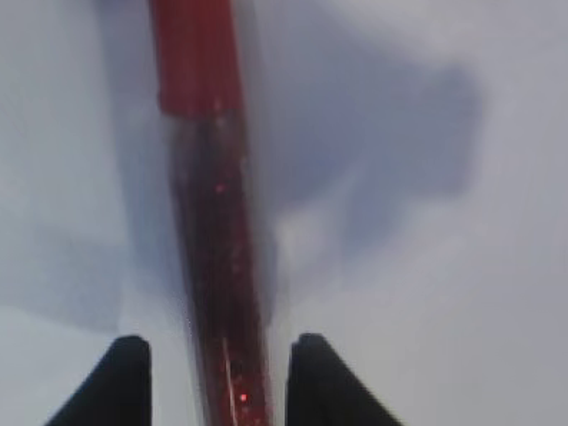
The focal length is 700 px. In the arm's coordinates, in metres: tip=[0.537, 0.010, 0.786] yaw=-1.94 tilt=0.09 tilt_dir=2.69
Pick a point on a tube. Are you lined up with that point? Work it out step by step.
Tube: at (203, 207)
Spot straight below the gripper: (221, 332)
Error right in the picture ~ -0.003 m
Error up in the picture ~ 0.025 m
Picture right, in the arm's axes = (cos(yaw), sin(yaw)) = (cos(-1.94), sin(-1.94)) = (-0.361, -0.933)
Picture up, in the arm's axes = (-sin(yaw), cos(yaw)) = (0.933, -0.361)
Move = error right * picture right + error up * picture up = -0.003 * (-0.361, -0.933) + 0.025 * (0.933, -0.361) = (0.024, -0.006) m
Target = tip + move = (0.537, 0.010) + (0.024, -0.006) = (0.561, 0.004) m
Length of the move = sqrt(0.024**2 + (-0.006)**2) = 0.025 m
Lined up (within 0.02 m)? 0.025 >= 0.02, so no
